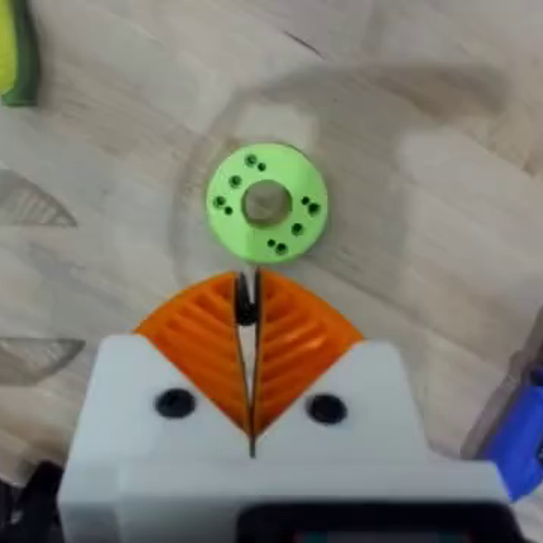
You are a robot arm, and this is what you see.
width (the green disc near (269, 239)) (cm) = 9
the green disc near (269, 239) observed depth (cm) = 42
